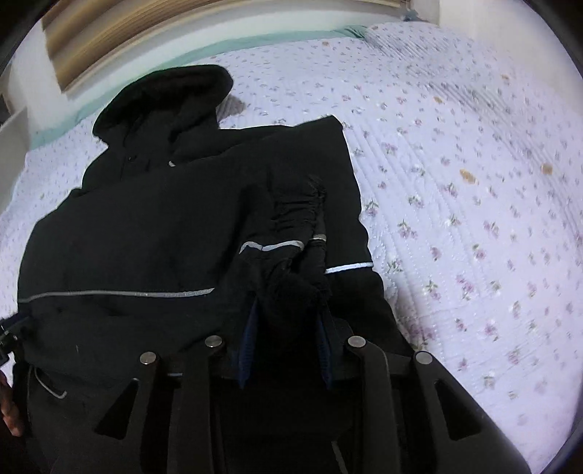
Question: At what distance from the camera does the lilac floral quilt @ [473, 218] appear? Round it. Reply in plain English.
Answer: The image puts the lilac floral quilt @ [473, 218] at a depth of 17 centimeters.

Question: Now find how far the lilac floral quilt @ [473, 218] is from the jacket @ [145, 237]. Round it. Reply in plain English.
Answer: The straight-line distance between the jacket @ [145, 237] and the lilac floral quilt @ [473, 218] is 30 centimeters.

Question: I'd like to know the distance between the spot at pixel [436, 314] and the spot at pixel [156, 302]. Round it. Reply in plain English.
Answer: The spot at pixel [436, 314] and the spot at pixel [156, 302] are 21 centimeters apart.

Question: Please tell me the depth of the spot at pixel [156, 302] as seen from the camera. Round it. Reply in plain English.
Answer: The estimated depth of the spot at pixel [156, 302] from the camera is 14 centimeters.

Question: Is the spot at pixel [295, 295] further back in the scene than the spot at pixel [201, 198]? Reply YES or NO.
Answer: NO

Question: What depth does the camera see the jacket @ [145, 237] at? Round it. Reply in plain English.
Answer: From where the picture was taken, the jacket @ [145, 237] is about 15 centimeters away.

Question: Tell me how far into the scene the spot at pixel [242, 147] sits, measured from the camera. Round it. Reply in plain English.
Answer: The camera is separated from the spot at pixel [242, 147] by 18 centimeters.

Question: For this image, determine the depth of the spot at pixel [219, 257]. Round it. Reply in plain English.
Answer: From the lens, the spot at pixel [219, 257] is about 14 centimeters away.

